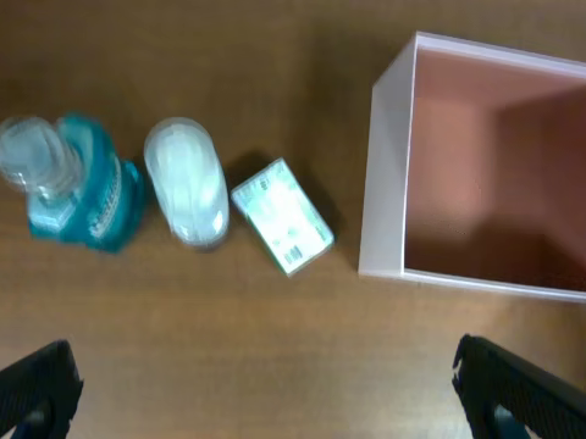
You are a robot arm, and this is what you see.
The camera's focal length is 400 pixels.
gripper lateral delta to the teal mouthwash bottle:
left by 109 mm
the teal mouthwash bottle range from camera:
200 mm
